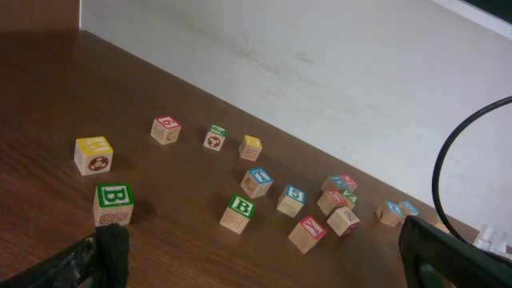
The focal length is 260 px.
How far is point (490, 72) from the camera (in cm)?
49.8
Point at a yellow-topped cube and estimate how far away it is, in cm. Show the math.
Location: (251, 146)
Endpoints: (247, 158), (254, 138)
Apparent size = √((254 - 247)² + (158 - 138)²) = 21 px
Real size ≈ 3.8 cm
Depth = focal length · real size / apparent size = 260 · 3.8 / 21 = 47.0 cm
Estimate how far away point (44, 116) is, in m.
0.344
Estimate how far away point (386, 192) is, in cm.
60.0
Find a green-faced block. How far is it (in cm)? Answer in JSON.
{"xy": [114, 193], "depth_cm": 25.6}
